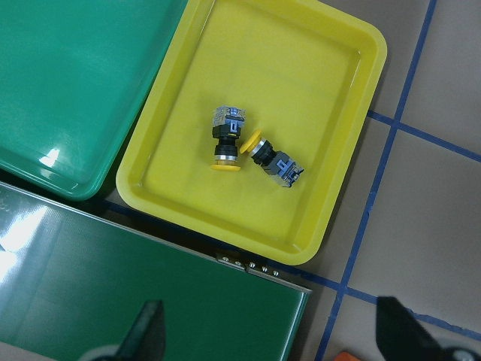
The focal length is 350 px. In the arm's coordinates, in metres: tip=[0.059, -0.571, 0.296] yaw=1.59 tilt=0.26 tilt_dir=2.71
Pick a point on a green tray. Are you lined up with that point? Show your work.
Green tray: pixel (80, 60)
Spot straight below the gripper: (228, 254)
Offset right in the image ≈ -0.184 m
Offset up in the image ≈ 0.249 m
Image right, in the arm's axes = (cos(yaw), sin(yaw)) = (cos(1.59), sin(1.59)) = (-0.019, 1.000)
Image up, in the arm's axes = (-sin(yaw), cos(yaw)) = (-1.000, -0.019)
Move = offset right · image right + offset up · image up = -0.184 · (-0.019, 1.000) + 0.249 · (-1.000, -0.019) = (-0.246, -0.189) m
New position = tip + move = (0.059, -0.571) + (-0.246, -0.189) = (-0.187, -0.760) m
Length of the move = √((-0.246)² + (-0.189)²) = 0.310 m
Lined up (within 0.02 m)? 0.310 ≥ 0.02, so no
